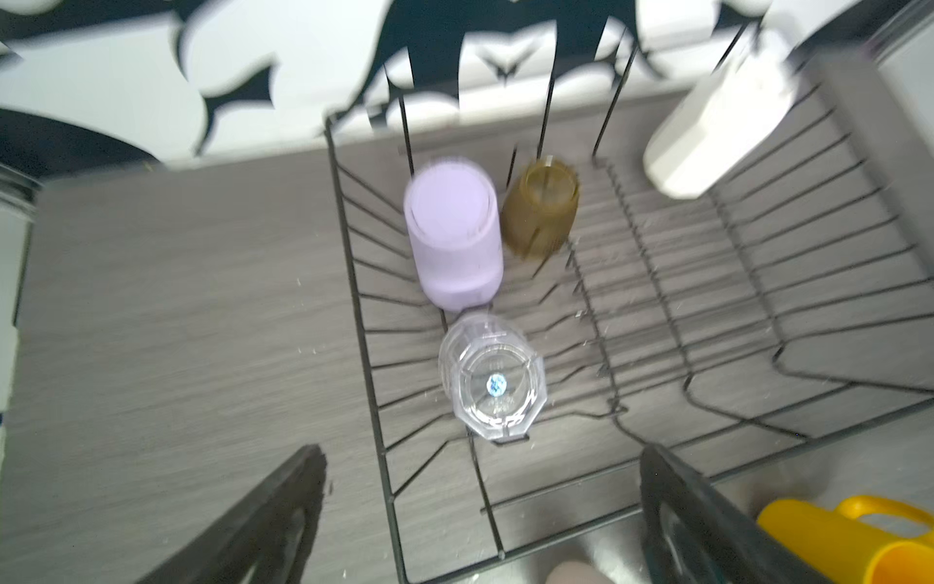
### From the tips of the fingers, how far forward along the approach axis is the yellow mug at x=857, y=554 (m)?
0.059 meters ahead.

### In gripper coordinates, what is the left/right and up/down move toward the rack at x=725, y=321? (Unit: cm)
Aligning the claw with the rack at x=725, y=321 in the end effector's frame takes 27.6 centimeters to the right and 11.2 centimeters down.

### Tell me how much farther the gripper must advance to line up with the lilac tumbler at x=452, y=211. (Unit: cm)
Approximately 14.5 centimeters.

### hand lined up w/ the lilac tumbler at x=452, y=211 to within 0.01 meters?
no

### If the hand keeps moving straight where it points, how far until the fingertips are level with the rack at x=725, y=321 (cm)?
That'd be 23.7 centimeters.

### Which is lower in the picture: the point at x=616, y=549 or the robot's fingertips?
In the picture, the point at x=616, y=549 appears lower than the robot's fingertips.

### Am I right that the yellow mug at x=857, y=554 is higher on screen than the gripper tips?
No.

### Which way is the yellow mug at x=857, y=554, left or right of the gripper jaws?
Going by the photo, right.

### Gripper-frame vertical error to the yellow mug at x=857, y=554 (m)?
The TCP, moving up or down in the gripper frame to center on the yellow mug at x=857, y=554, needs to go 0.179 meters down.

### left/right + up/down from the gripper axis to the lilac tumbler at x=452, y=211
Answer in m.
Shift 0.014 meters to the left and 0.030 meters up.

